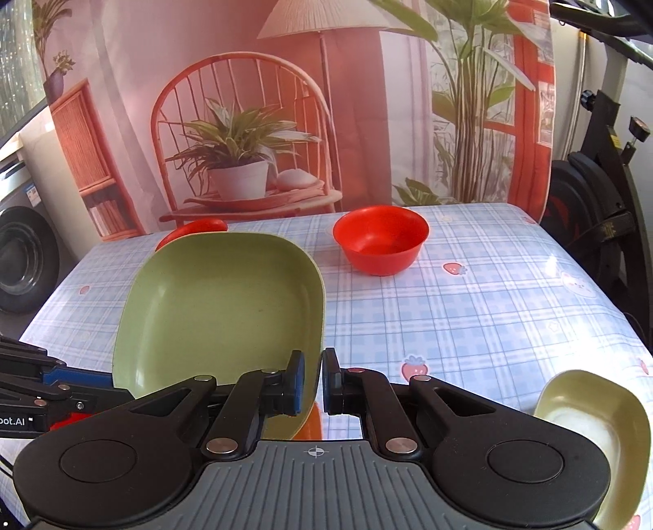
hey which is further back, the surface at column 345, row 376 or the surface at column 540, row 252 The surface at column 540, row 252
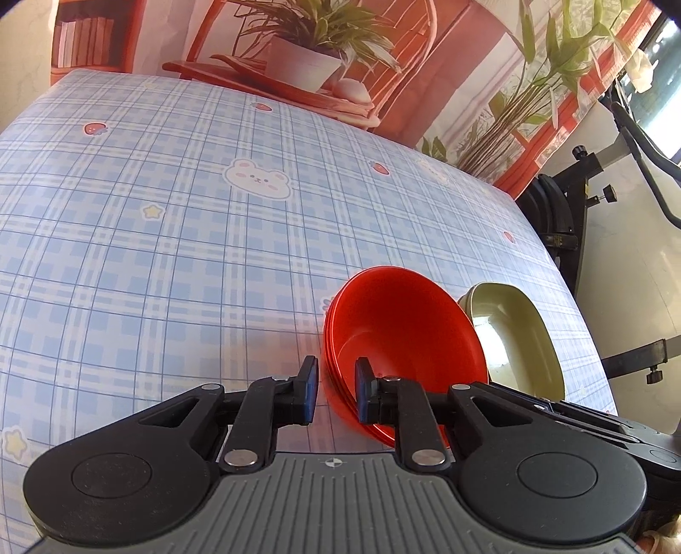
hey which is further back, the surface at column 598, row 363 or the red bowls at column 404, row 336 The surface at column 598, row 363
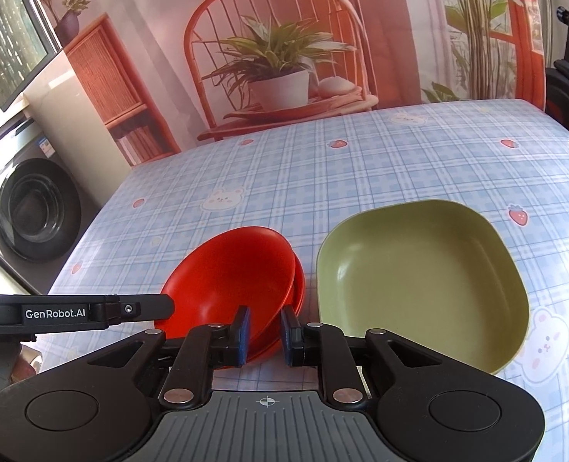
hey which is further back, the surface at column 265, row 101 or the green square plate at column 423, row 283 The surface at column 265, row 101
